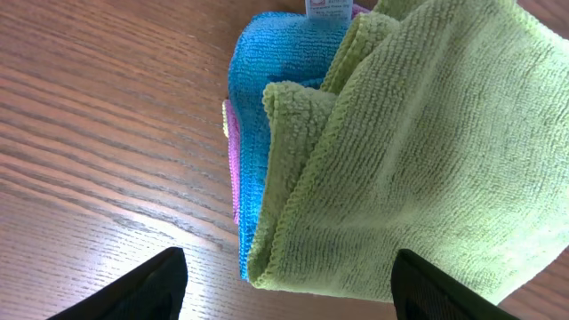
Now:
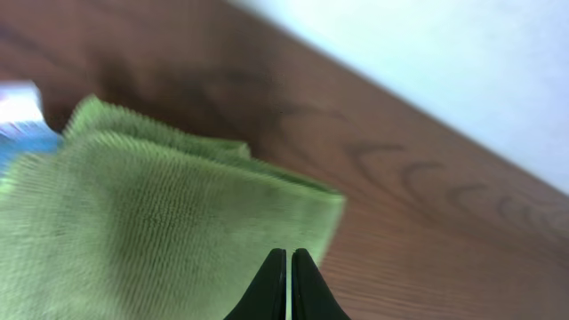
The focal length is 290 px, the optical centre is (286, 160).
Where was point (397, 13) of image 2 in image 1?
out of view
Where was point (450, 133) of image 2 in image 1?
out of view
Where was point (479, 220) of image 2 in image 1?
out of view
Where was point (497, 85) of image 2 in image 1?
out of view
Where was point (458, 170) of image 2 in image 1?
out of view
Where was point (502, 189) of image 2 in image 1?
out of view
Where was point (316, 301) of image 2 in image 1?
on the gripper
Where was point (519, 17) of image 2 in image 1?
out of view
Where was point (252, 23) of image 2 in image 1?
out of view
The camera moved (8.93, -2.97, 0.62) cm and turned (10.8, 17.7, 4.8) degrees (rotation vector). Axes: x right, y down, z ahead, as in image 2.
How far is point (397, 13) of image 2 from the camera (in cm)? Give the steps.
Same point in image 1: out of view, so can't triangulate
Depth ~ 29.3 cm
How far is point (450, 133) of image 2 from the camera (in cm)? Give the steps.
Same point in image 1: out of view, so can't triangulate
Depth ~ 45.2 cm
